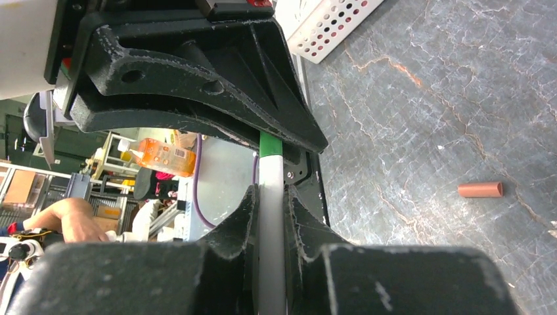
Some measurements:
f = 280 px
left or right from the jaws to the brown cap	right
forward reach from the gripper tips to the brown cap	2.0in
